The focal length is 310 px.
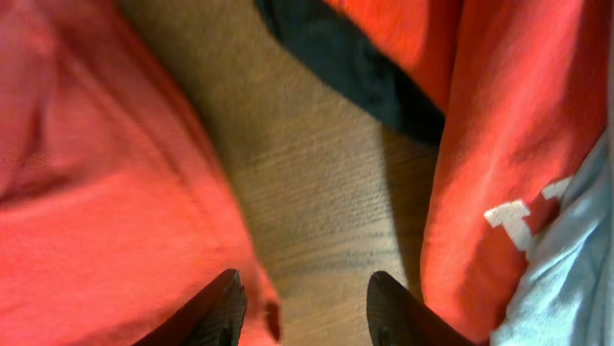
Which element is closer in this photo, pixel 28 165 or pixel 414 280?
pixel 28 165

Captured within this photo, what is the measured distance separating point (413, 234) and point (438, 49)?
87 millimetres

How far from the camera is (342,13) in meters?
0.110

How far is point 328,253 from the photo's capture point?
15.6 centimetres

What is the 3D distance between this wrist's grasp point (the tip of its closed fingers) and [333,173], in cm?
6.2

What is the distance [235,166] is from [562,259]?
0.132 m

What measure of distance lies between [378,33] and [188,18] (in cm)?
7.4

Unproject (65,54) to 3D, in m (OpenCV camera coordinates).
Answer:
(-0.095, -0.047, 0.123)

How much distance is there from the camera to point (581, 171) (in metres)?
0.104

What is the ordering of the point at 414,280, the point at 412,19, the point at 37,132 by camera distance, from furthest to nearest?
the point at 414,280
the point at 37,132
the point at 412,19

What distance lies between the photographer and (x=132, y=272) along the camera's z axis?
0.150 m

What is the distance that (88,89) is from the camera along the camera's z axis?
0.416ft

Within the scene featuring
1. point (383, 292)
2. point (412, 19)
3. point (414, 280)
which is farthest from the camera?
point (414, 280)

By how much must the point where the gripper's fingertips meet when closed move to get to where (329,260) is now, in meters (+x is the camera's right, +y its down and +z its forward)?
(0.013, 0.010, 0.062)

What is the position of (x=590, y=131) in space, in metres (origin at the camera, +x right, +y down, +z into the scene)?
(0.093, -0.013, 0.100)

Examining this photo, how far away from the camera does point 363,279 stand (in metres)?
0.162

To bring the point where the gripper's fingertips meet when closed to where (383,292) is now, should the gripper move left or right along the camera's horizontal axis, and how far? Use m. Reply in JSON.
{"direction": "right", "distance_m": 0.020}

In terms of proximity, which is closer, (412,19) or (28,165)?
(412,19)

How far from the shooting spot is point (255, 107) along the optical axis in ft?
0.440

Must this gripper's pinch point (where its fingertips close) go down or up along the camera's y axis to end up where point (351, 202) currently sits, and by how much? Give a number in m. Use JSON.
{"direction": "up", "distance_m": 0.021}

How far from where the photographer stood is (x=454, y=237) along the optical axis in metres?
0.130

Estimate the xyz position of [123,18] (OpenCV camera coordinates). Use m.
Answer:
(-0.071, -0.060, 0.121)

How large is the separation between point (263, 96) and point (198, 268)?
88 millimetres

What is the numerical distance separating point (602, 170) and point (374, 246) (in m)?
0.091

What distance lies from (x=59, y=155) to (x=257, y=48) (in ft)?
0.319

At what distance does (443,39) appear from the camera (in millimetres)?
111
